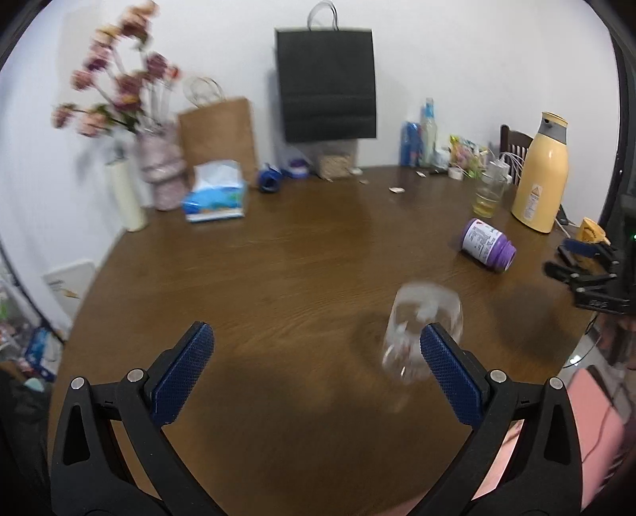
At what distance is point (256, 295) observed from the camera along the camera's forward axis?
385 mm

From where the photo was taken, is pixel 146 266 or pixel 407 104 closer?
pixel 146 266

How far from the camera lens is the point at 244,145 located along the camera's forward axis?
61.6cm

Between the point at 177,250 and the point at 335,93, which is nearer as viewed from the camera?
the point at 177,250

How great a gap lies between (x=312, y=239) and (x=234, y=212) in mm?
228

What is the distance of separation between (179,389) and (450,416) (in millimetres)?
308

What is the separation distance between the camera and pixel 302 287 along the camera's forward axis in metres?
0.395

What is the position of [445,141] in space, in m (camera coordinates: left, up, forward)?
(-0.516, 0.447, 0.798)

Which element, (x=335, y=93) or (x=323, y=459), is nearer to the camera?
(x=323, y=459)

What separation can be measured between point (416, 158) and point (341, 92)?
0.410m

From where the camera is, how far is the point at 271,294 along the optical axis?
15.17 inches

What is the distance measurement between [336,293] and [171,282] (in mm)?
314

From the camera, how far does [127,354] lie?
28.3cm

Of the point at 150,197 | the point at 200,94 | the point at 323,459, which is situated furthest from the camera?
the point at 150,197

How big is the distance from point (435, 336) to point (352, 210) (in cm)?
51.5

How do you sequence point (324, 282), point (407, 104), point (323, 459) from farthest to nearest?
1. point (407, 104)
2. point (324, 282)
3. point (323, 459)

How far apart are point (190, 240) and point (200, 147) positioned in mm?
275

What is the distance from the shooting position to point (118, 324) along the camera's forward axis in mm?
332

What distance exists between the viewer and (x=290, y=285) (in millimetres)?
398

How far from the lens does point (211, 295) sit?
38.7 centimetres

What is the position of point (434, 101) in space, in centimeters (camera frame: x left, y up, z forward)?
(-44.9, 57.6, 71.1)

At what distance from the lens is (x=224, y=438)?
202mm

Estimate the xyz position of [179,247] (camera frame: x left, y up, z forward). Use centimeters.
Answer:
(31.4, 1.4, 50.0)
